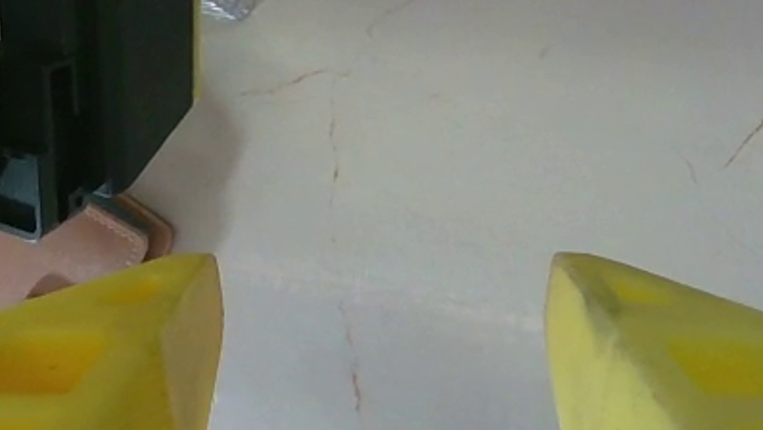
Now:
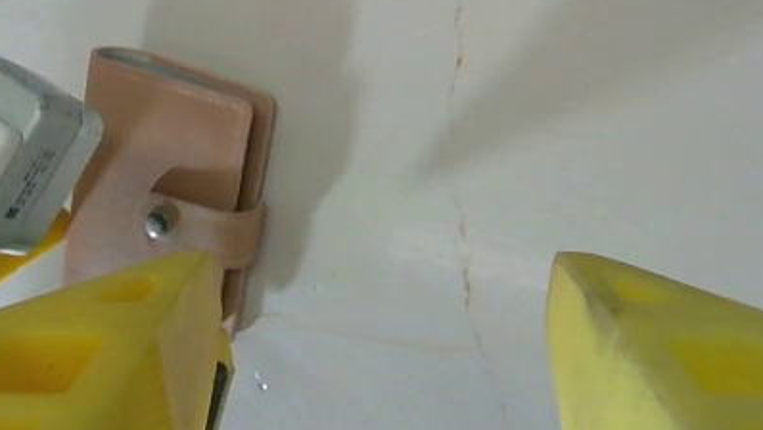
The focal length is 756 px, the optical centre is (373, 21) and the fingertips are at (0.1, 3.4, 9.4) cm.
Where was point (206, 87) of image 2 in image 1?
[104, 210]
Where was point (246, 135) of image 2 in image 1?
[141, 260]
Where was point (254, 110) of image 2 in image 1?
[149, 239]
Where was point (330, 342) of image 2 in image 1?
out of view
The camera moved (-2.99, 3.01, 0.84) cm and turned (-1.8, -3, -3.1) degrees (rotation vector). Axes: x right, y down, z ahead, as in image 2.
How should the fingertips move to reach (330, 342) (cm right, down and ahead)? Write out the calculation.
Match in image 1: out of view, so can't triangulate
Estimated depth ≈ 27.8 cm
Right of the camera = (x - centre x) * depth / focal length = (330 - 373) * 27.8 / 756 = -1.6 cm
Down from the camera = (y - centre y) * depth / focal length = (342 - 21) * 27.8 / 756 = 11.8 cm
Offset = (right, down, depth) - fingertips = (-1.6, 11.8, 27.8) - (0.1, 3.4, 9.4) = (-1.7, 8.4, 18.4) cm
Between the fingers? no
